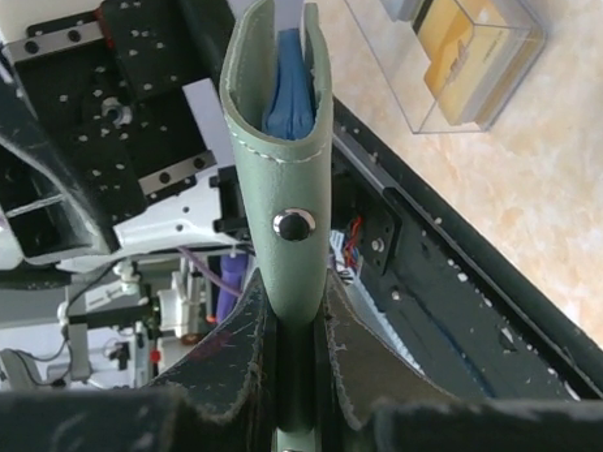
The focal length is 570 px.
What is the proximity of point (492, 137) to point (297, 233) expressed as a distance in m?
0.356

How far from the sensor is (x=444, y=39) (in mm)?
411

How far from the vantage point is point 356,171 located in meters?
0.618

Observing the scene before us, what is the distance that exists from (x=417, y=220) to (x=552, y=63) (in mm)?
201

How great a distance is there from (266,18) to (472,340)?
1.329 ft

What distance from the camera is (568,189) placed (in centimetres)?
35.2

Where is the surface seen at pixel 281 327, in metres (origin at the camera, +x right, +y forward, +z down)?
(-0.004, 0.105, 0.019)

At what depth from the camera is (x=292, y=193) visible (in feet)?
0.302

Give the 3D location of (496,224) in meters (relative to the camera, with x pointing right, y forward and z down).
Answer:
(0.146, 0.418, -0.001)

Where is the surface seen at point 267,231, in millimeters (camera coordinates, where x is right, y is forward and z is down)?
(-6, 97, 1)

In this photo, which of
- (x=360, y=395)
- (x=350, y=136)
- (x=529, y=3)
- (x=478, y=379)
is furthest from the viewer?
(x=350, y=136)

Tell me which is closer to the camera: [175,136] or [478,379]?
[175,136]

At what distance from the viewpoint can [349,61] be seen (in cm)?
62.6

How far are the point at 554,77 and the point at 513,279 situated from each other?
0.146m

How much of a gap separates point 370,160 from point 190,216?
19.9 centimetres

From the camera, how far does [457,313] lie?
1.541ft

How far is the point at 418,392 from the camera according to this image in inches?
2.92

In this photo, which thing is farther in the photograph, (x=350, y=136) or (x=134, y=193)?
(x=350, y=136)

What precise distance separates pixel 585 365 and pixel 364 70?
1.214 feet

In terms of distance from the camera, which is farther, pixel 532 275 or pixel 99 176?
pixel 532 275

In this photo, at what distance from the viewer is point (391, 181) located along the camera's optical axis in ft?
1.860

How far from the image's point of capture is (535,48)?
35.8cm

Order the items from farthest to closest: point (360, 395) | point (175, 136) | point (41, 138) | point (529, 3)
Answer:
point (529, 3) > point (175, 136) > point (41, 138) > point (360, 395)
